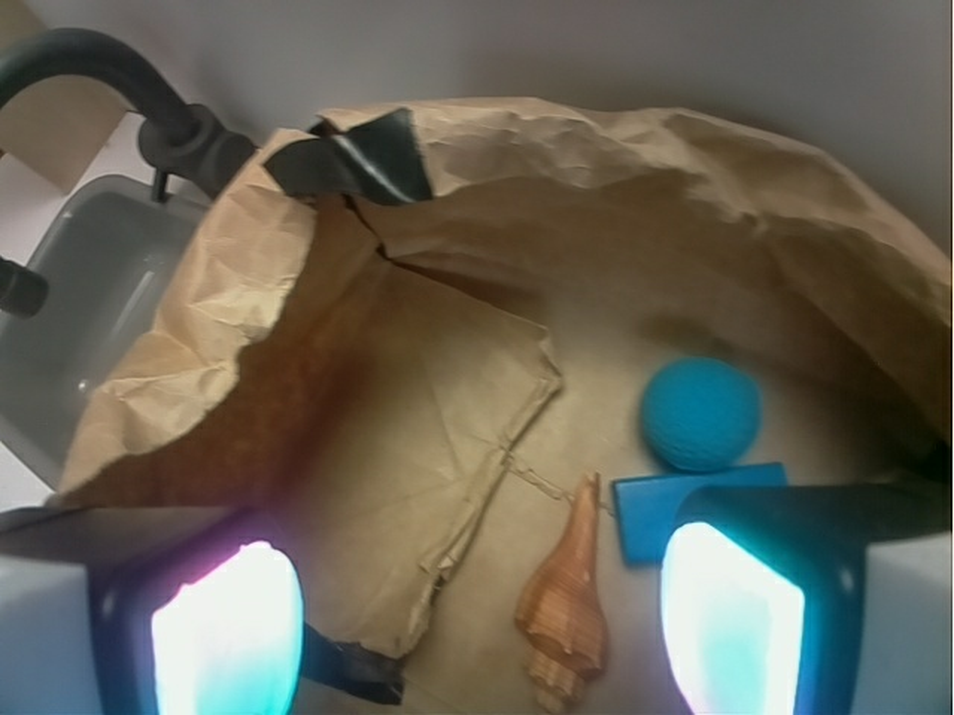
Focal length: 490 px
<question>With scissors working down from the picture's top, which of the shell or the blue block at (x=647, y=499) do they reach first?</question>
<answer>the blue block</answer>
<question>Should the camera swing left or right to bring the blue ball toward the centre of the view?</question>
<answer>right</answer>
